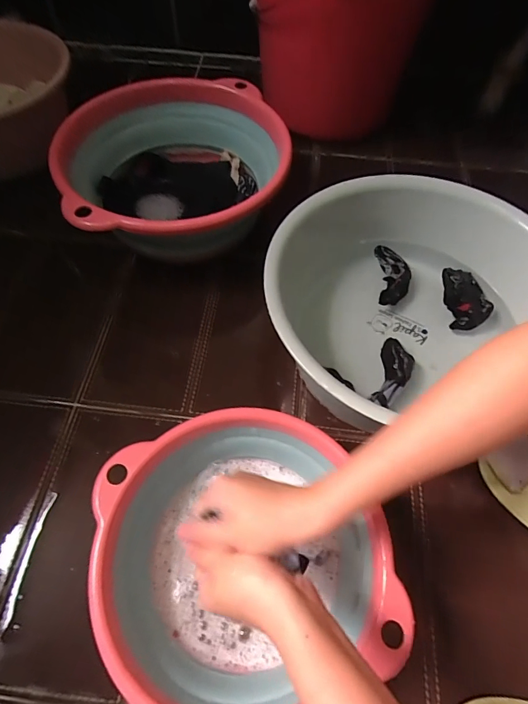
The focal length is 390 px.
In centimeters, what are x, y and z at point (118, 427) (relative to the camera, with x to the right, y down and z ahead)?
(-19.2, 9.9, 51.9)

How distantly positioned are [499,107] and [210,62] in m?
0.72

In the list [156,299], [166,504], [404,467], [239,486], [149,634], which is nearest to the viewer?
[404,467]

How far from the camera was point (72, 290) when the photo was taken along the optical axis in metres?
0.76

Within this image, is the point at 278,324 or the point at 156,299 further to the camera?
the point at 156,299

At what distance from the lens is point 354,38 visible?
0.71 meters

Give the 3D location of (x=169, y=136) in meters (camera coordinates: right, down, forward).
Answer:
(-0.174, -0.399, 0.730)

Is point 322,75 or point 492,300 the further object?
point 322,75

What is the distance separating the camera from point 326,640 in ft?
0.79

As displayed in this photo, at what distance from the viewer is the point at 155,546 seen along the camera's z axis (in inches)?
16.87

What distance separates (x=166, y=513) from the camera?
445mm

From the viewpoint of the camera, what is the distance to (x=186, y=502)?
0.45 meters

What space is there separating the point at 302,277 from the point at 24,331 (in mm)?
560

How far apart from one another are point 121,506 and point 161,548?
0.09 metres

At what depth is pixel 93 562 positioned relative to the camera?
13.63 inches

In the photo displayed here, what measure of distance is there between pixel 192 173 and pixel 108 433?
47.5 centimetres

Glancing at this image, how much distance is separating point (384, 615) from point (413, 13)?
0.89 metres

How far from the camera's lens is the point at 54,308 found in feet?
2.52

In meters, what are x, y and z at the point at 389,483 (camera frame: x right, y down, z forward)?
(0.090, 0.095, 0.283)

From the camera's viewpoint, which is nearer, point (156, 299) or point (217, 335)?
point (156, 299)

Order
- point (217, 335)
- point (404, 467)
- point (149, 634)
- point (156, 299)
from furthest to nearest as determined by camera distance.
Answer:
point (217, 335)
point (156, 299)
point (149, 634)
point (404, 467)

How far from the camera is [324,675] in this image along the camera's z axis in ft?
0.74

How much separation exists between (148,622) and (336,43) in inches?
36.01
